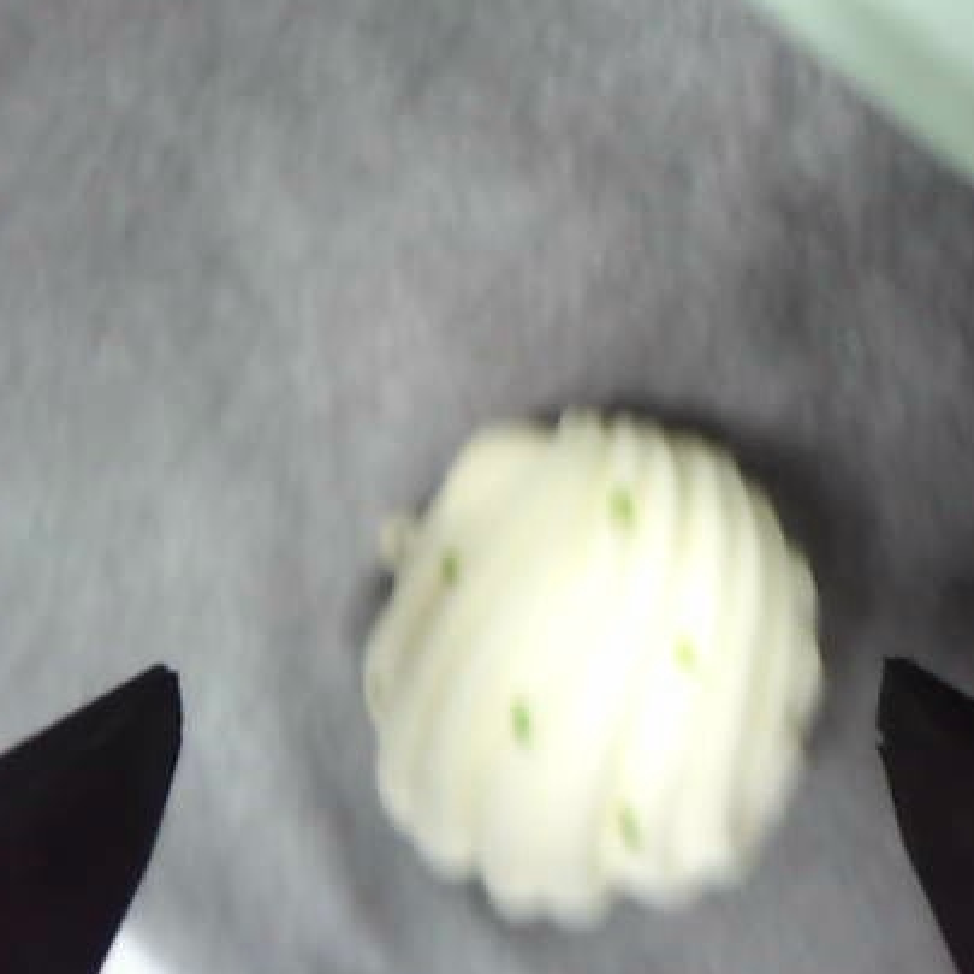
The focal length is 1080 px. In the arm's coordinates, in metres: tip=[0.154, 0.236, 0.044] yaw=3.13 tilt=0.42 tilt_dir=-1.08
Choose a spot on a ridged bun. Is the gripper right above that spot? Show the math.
Ridged bun: pixel (595, 667)
Spot straight below the gripper: (538, 700)
Offset right in the picture ≈ 0.008 m
Offset up in the picture ≈ 0.006 m
Picture right, in the arm's axes = (cos(yaw), sin(yaw)) = (cos(3.13), sin(3.13)) = (-1.000, 0.012)
Picture up, in the arm's axes = (-sin(yaw), cos(yaw)) = (-0.012, -1.000)
Move = offset right · picture right + offset up · picture up = 0.008 · (-1.000, 0.012) + 0.006 · (-0.012, -1.000) = (-0.008, -0.006) m
Goal = tip + move = (0.154, 0.236) + (-0.008, -0.006) = (0.146, 0.230) m
Distance to move = √((-0.008)² + (-0.006)²) = 0.010 m
Lined up (within 0.02 m)? 0.010 < 0.02, so yes
